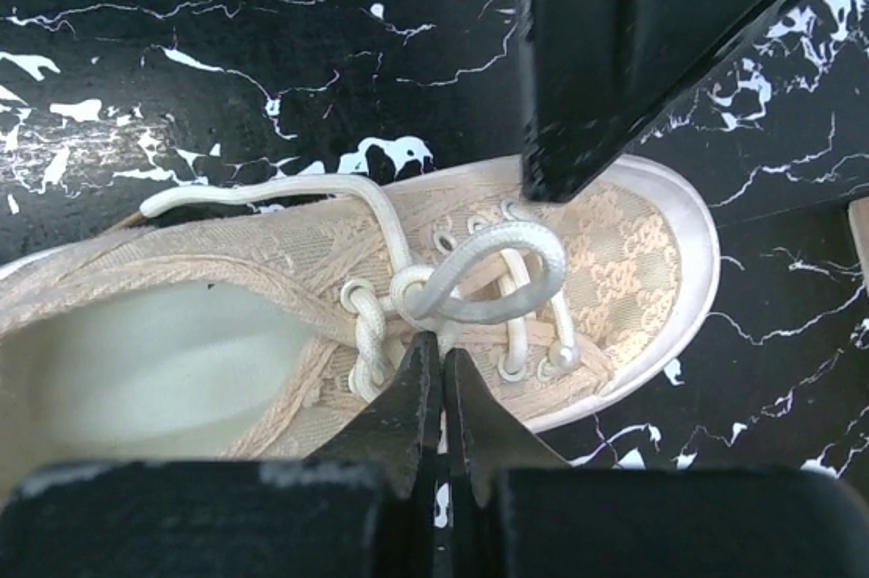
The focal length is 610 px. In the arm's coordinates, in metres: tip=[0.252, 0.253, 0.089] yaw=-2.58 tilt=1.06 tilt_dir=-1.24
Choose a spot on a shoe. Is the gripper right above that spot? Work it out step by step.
Shoe: at (230, 336)
Where the gripper would land: (365, 365)
Gap right in the picture ≈ -0.047 m
Gap up in the picture ≈ 0.007 m
Picture right, in the arm's axes = (cos(yaw), sin(yaw)) = (cos(-2.58), sin(-2.58)) = (-0.846, -0.533)
Picture up, in the arm's axes = (-sin(yaw), cos(yaw)) = (0.533, -0.846)
Move = gap right · picture right + gap up · picture up = -0.047 · (-0.846, -0.533) + 0.007 · (0.533, -0.846) = (0.043, 0.019) m
Target = tip + move = (0.252, 0.253) + (0.043, 0.019) = (0.295, 0.272) m
Length of the move = √(0.043² + 0.019²) = 0.047 m
Lined up (within 0.02 m)? 0.047 ≥ 0.02, so no
